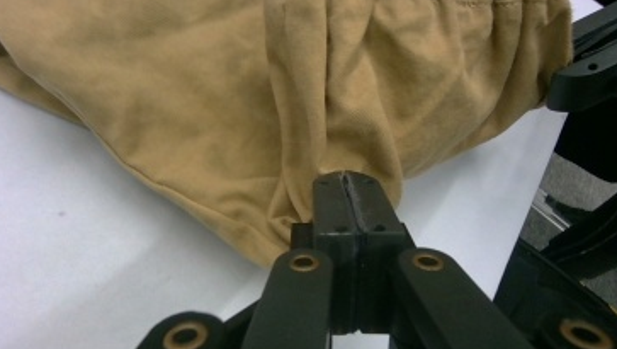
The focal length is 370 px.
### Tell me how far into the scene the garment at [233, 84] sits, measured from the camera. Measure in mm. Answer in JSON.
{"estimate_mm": 146}

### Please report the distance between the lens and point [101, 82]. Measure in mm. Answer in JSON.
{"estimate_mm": 116}

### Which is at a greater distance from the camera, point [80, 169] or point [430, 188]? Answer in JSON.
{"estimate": "point [430, 188]"}

